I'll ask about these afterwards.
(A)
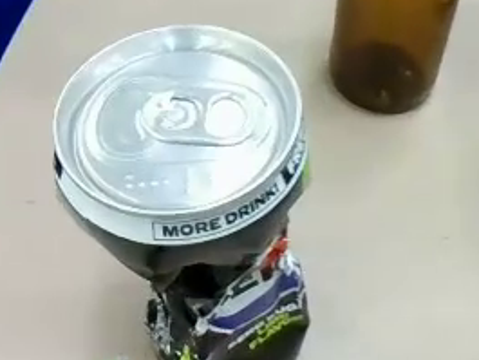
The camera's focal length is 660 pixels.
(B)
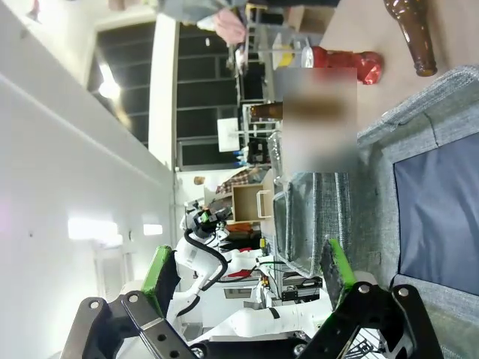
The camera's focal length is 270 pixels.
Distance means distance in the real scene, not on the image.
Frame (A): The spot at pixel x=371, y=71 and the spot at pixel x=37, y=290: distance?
Just about 6.8 in.
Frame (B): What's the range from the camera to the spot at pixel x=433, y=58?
Roughly 9.0 in from the viewpoint.
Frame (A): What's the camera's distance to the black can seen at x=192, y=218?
5.0 in, roughly.
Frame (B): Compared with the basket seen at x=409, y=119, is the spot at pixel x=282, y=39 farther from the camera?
Yes.
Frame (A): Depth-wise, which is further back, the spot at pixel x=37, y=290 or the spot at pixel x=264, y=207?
The spot at pixel x=37, y=290 is the farther one.
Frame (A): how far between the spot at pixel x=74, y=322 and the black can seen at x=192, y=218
Around 5.5 in.
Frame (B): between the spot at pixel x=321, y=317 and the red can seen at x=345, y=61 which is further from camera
That would be the spot at pixel x=321, y=317.
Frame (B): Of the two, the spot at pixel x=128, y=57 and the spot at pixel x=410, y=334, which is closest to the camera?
The spot at pixel x=410, y=334, I think.
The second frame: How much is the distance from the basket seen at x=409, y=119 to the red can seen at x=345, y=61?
It comes to 6.2 in.
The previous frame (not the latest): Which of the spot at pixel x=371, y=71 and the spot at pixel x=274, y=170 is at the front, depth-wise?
It's the spot at pixel x=274, y=170.
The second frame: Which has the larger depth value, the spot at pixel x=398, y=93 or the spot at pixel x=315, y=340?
Looks like the spot at pixel x=398, y=93.
